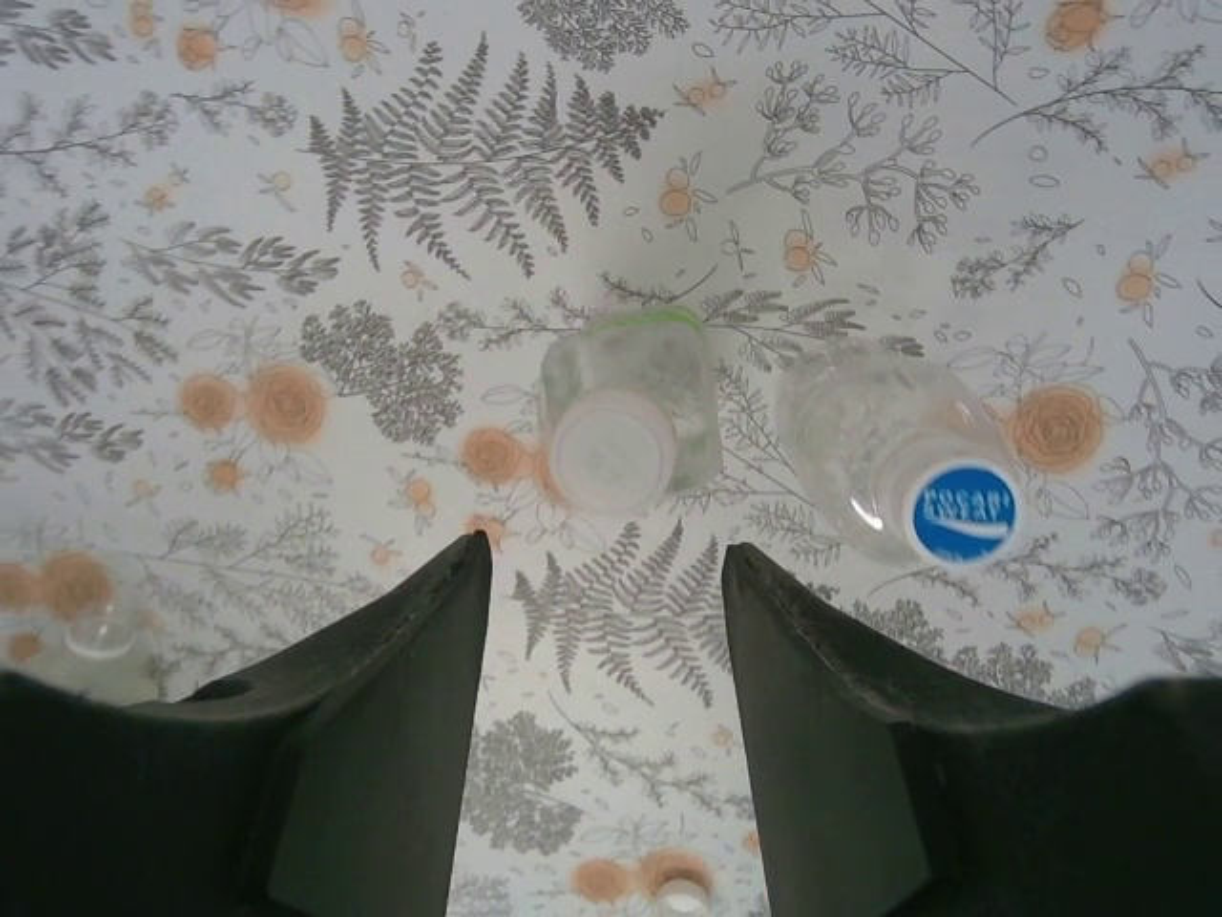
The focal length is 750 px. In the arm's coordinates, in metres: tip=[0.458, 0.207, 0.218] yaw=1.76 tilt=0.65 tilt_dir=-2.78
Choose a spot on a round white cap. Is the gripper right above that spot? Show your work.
Round white cap: at (611, 455)
Spot straight below the gripper: (631, 490)
Error right in the image ≈ -0.005 m
Error up in the image ≈ 0.009 m
Image right, in the arm's axes = (cos(yaw), sin(yaw)) = (cos(1.76), sin(1.76)) = (-0.188, 0.982)
Image up, in the arm's axes = (-sin(yaw), cos(yaw)) = (-0.982, -0.188)
Move = error right · image right + error up · image up = -0.005 · (-0.188, 0.982) + 0.009 · (-0.982, -0.188) = (-0.008, -0.007) m
Target = tip + move = (0.458, 0.207) + (-0.008, -0.007) = (0.450, 0.200) m
Length of the move = √((-0.008)² + (-0.007)²) = 0.011 m
Lined up (within 0.02 m)? 0.011 < 0.02, so yes
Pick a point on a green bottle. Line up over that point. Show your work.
Green bottle: at (619, 411)
Spot straight below the gripper: (631, 490)
Error right in the image ≈ -0.003 m
Error up in the image ≈ 0.021 m
Image right, in the arm's axes = (cos(yaw), sin(yaw)) = (cos(1.76), sin(1.76)) = (-0.188, 0.982)
Image up, in the arm's axes = (-sin(yaw), cos(yaw)) = (-0.982, -0.188)
Move = error right · image right + error up · image up = -0.003 · (-0.188, 0.982) + 0.021 · (-0.982, -0.188) = (-0.020, -0.007) m
Target = tip + move = (0.458, 0.207) + (-0.020, -0.007) = (0.438, 0.200) m
Length of the move = √((-0.020)² + (-0.007)²) = 0.021 m
Lined up already (within 0.02 m)? 0.021 ≥ 0.02, so no
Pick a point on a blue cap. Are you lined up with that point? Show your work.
Blue cap: at (961, 512)
Spot straight below the gripper: (631, 490)
Error right in the image ≈ 0.081 m
Error up in the image ≈ -0.001 m
Image right, in the arm's axes = (cos(yaw), sin(yaw)) = (cos(1.76), sin(1.76)) = (-0.188, 0.982)
Image up, in the arm's axes = (-sin(yaw), cos(yaw)) = (-0.982, -0.188)
Move = error right · image right + error up · image up = 0.081 · (-0.188, 0.982) + (-0.001) · (-0.982, -0.188) = (-0.014, 0.080) m
Target = tip + move = (0.458, 0.207) + (-0.014, 0.080) = (0.444, 0.287) m
Length of the move = √((-0.014)² + 0.080²) = 0.081 m
Lined up (within 0.02 m)? 0.081 ≥ 0.02, so no
